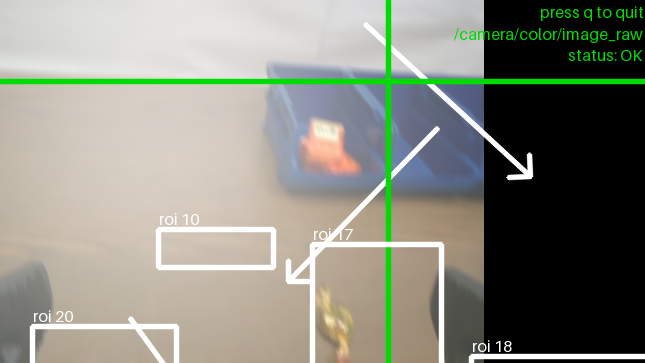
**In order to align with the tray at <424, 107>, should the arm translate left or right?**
Right.

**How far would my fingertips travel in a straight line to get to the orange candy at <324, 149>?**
0.313 metres.

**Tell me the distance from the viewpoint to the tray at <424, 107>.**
0.473 metres.

